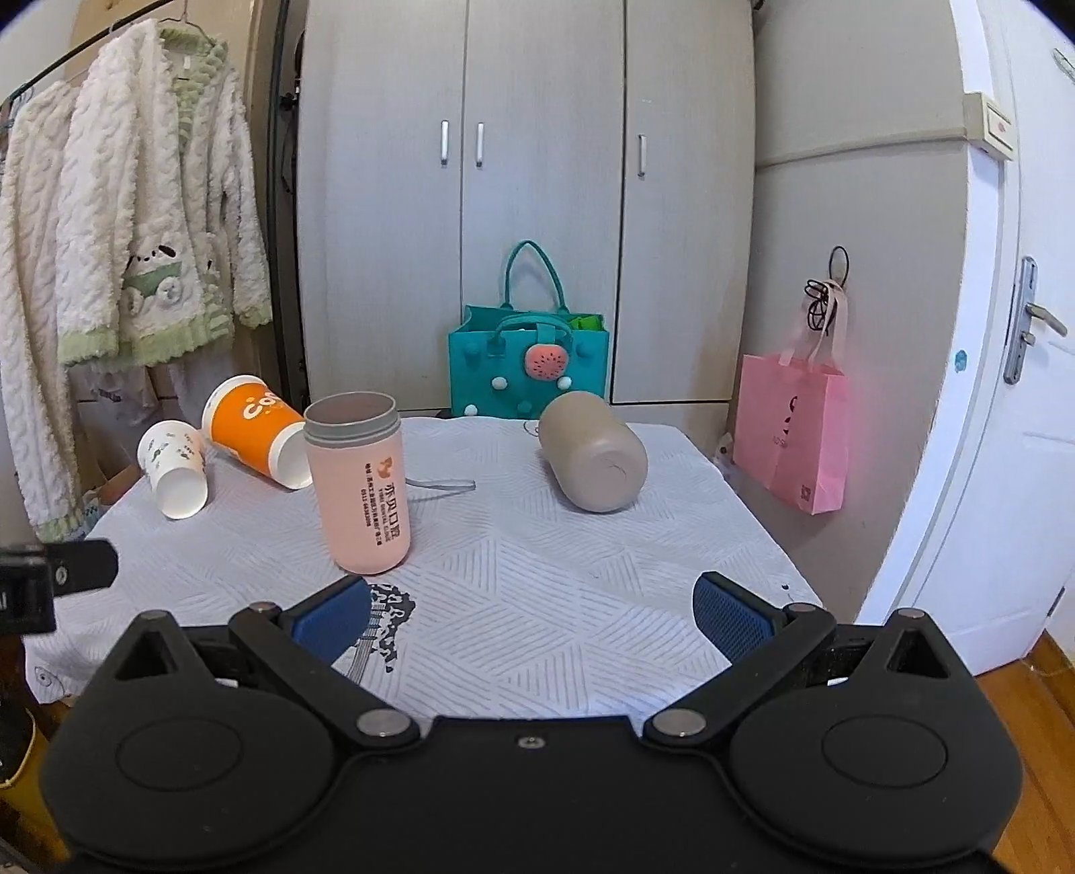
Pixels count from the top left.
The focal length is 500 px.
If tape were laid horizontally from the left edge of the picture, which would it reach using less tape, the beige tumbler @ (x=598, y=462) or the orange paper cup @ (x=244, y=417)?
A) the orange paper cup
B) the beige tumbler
A) the orange paper cup
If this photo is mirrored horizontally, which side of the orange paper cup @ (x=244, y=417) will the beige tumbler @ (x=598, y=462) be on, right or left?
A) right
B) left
B) left
